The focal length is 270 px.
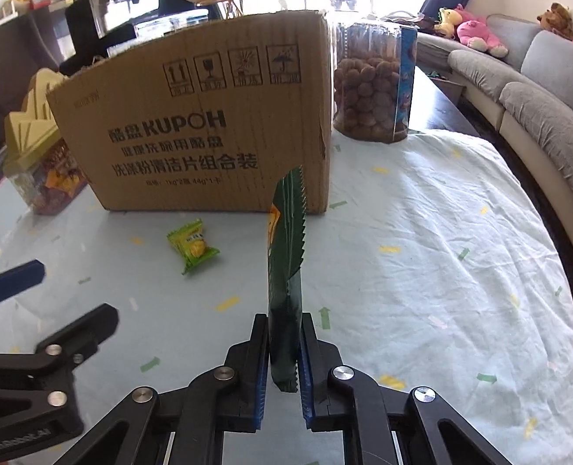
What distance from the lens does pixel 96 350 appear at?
0.307 feet

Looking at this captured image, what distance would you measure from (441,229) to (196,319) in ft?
0.648

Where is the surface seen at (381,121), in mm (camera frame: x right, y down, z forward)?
(106, -125, 270)

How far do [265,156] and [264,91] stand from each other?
0.047 m

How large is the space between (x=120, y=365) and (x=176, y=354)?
4.4 centimetres

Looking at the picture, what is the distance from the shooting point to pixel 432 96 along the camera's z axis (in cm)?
42.6

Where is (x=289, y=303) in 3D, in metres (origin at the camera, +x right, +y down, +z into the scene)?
(0.001, 0.024, 0.088)

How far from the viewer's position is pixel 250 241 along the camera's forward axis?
20.2 centimetres

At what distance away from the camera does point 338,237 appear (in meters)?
0.197

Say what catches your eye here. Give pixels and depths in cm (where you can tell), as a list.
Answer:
- dark green cracker packet (286, 261): 8.7 cm
- curved grey sofa (540, 114)

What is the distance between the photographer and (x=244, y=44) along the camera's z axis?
118 mm

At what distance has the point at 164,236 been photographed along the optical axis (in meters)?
0.215

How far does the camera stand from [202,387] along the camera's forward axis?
64 millimetres

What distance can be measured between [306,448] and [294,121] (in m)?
0.182

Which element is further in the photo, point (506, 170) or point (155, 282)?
point (506, 170)

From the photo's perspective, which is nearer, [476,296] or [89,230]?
[476,296]

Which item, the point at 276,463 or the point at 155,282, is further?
the point at 155,282

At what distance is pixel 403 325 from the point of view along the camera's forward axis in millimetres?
145
